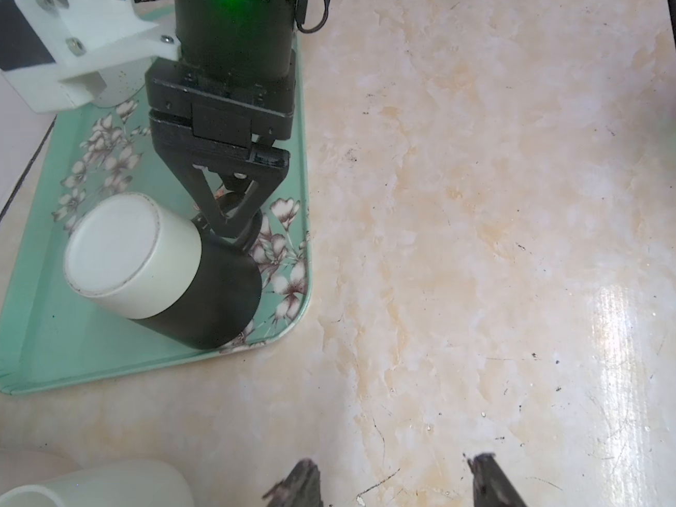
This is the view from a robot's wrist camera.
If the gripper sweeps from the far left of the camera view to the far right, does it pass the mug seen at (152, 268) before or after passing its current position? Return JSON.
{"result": "before"}
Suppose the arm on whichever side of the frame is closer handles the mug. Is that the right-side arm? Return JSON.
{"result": "no"}
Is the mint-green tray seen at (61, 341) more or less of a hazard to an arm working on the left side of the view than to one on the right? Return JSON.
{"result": "more"}
